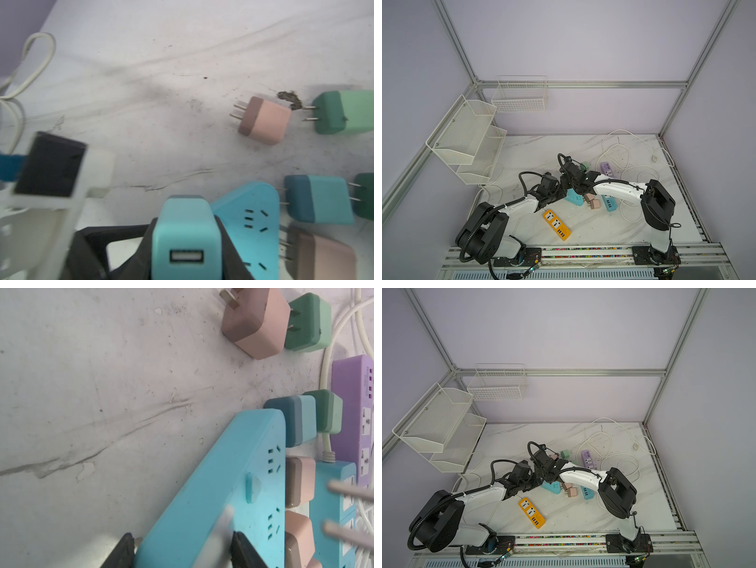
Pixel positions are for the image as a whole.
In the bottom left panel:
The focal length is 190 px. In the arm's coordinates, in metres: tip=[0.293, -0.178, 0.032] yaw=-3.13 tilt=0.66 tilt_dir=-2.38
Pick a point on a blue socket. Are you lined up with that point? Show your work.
Blue socket: at (210, 476)
Going straight down, the gripper lands at: (183, 546)
Offset right in the picture ≈ 0.020 m
Offset up in the picture ≈ 0.030 m
Picture right, in the arm's axes = (cos(yaw), sin(yaw)) = (cos(-3.13), sin(-3.13)) = (-1.000, -0.012)
Picture up, in the arm's axes = (-sin(yaw), cos(yaw)) = (0.012, -1.000)
Move = offset right × picture right + offset up × picture up = 0.020 × (-1.000, -0.012) + 0.030 × (0.012, -1.000) = (-0.020, -0.030) m
New position = tip + move = (0.293, -0.178) + (-0.020, -0.030) = (0.273, -0.208) m
Distance to move = √((-0.020)² + (-0.030)²) = 0.036 m
Lined up (within 0.02 m)? 0.036 ≥ 0.02, so no
